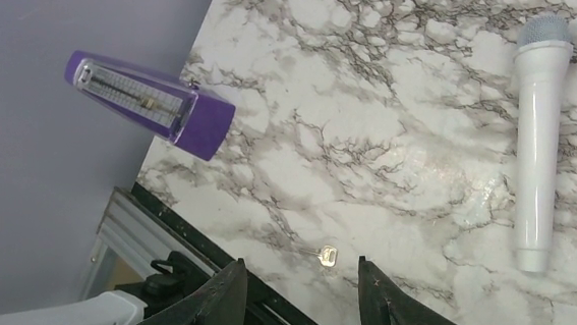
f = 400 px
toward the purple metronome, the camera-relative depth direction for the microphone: farther
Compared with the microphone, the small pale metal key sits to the left in the photo.
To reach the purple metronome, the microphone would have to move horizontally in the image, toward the left.
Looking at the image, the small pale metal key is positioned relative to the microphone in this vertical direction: down.
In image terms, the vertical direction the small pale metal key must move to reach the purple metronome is up.
